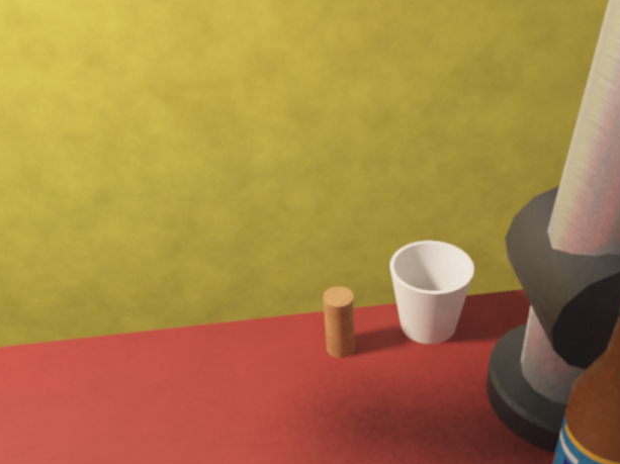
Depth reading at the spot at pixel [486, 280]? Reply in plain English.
The camera's distance to the spot at pixel [486, 280] comes out to 118.5 cm.
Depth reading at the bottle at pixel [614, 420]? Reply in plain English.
The camera's distance to the bottle at pixel [614, 420] comes out to 41.0 cm.
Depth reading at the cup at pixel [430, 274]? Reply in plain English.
The camera's distance to the cup at pixel [430, 274] comes out to 69.5 cm.
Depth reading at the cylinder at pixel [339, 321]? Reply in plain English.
The camera's distance to the cylinder at pixel [339, 321] comes out to 63.6 cm.
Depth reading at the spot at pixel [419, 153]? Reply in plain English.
The camera's distance to the spot at pixel [419, 153] comes out to 101.7 cm.
